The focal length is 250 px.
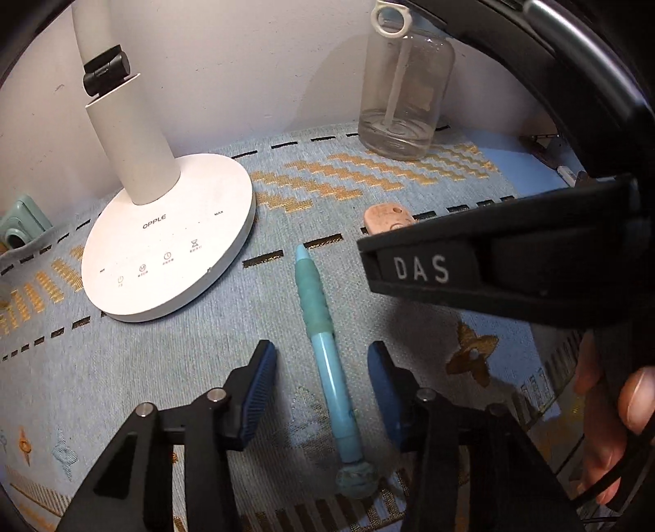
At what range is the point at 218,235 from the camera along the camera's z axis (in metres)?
0.142

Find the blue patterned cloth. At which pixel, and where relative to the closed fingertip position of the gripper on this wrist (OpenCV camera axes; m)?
[123,377], offset (-0.122, 0.024, -0.018)

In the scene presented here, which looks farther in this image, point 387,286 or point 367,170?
point 367,170

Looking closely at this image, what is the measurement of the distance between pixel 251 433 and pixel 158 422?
3.3 centimetres

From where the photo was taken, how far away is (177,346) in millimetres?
124

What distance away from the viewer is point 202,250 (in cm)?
13.7

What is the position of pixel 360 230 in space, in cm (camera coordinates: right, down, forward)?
(2.6, -3.5, 16.5)

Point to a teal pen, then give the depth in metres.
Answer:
[324, 352], 0.119 metres

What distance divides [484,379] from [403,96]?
22.1 centimetres

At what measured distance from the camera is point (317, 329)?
0.408 feet

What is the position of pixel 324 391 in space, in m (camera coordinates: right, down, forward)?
(0.002, 0.052, 0.113)

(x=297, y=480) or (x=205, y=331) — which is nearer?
(x=297, y=480)

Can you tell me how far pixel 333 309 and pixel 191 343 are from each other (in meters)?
0.083

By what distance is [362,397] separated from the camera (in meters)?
0.115

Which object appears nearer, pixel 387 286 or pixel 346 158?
pixel 387 286

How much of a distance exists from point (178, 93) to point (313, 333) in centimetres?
23.2

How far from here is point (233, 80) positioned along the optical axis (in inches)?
6.35

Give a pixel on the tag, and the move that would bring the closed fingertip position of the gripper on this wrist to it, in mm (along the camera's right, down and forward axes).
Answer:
(385, 217), offset (43, -77, 28)

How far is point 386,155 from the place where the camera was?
20.9 centimetres

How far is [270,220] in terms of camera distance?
169 millimetres
